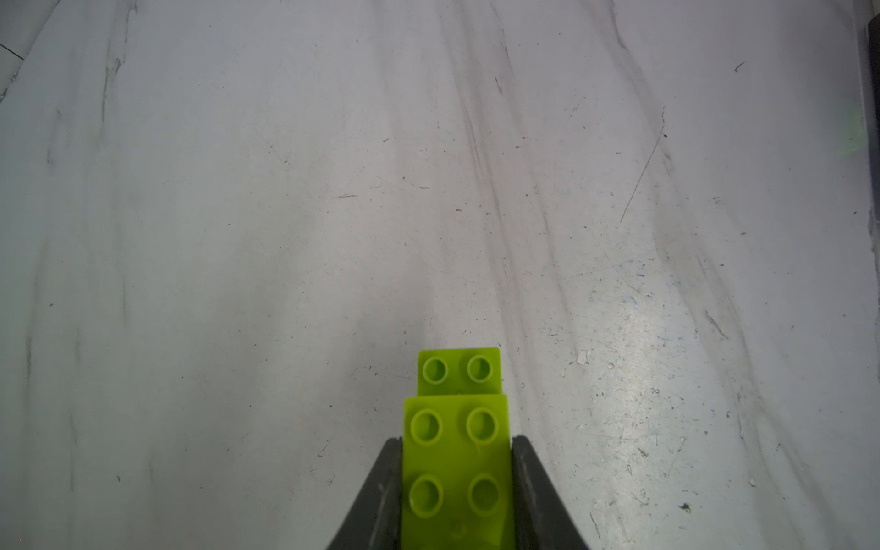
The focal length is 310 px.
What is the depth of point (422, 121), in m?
0.22
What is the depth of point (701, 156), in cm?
21.0
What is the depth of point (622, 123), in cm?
21.5
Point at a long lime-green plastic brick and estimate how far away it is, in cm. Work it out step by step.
Position in the image: (453, 371)
Opposite edges: (418, 372), (500, 370)
Size in the image = sqrt((500 - 418)^2 + (372 - 370)^2) = 82 px
True size ≈ 2.5 cm
Depth = focal length * true size / size in the image = 310 * 2.5 / 82 = 9.5 cm
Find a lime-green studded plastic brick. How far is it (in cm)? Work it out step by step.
Position in the image: (456, 434)
Opposite edges: (403, 449), (509, 449)
Size in the image = 509 - 403 = 106 px
True size ≈ 2.8 cm
Depth = focal length * true size / size in the image = 310 * 2.8 / 106 = 8.2 cm
